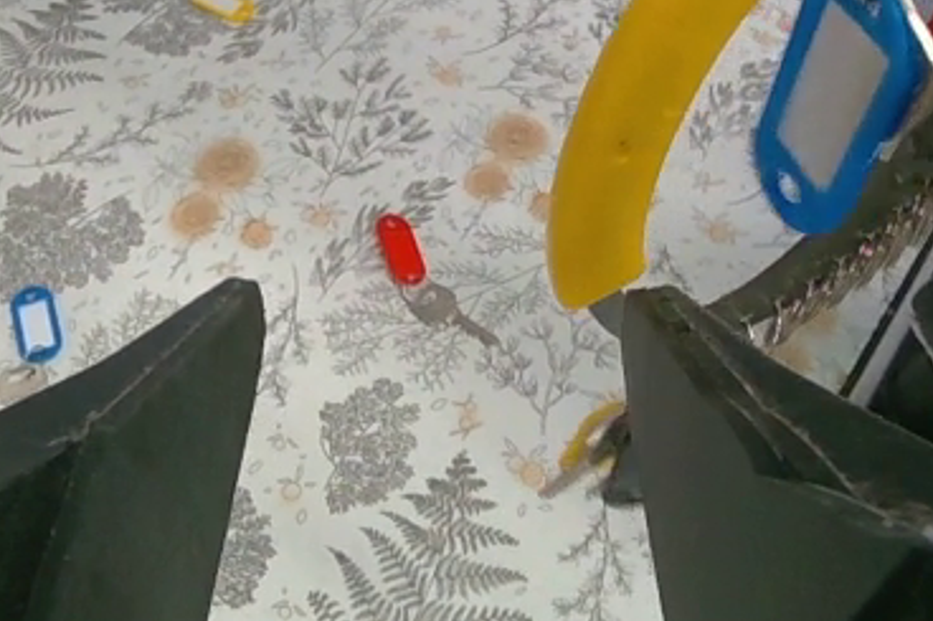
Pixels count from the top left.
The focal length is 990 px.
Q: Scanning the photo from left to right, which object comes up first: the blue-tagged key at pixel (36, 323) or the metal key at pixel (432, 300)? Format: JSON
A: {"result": "the blue-tagged key"}
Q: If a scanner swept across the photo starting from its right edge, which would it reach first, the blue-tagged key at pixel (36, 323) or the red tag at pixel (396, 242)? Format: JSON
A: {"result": "the red tag"}
